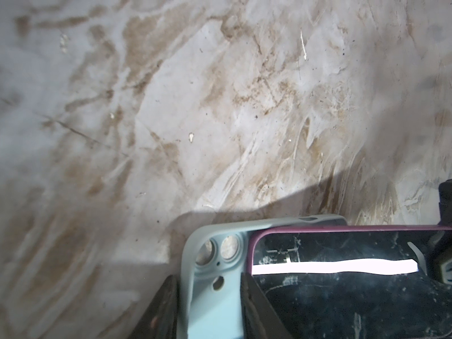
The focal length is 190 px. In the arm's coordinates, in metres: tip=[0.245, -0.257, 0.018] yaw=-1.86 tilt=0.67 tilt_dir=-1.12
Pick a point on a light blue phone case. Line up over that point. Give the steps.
Light blue phone case: pixel (214, 311)
Spot straight below the gripper: (198, 278)
Gap right in the picture ≈ 0.010 m
Gap up in the picture ≈ -0.020 m
Picture right, in the arm's axes = (cos(yaw), sin(yaw)) = (cos(-1.86), sin(-1.86)) = (-0.285, -0.958)
Picture up, in the arm's axes = (-sin(yaw), cos(yaw)) = (0.958, -0.285)
Move = gap right × picture right + gap up × picture up = 0.010 × (-0.285, -0.958) + (-0.020) × (0.958, -0.285) = (-0.022, -0.004) m
Goal = tip + move = (0.245, -0.257) + (-0.022, -0.004) = (0.223, -0.261) m
Length of the move = √((-0.022)² + (-0.004)²) = 0.022 m
Already lined up (within 0.02 m)? 0.022 ≥ 0.02, so no
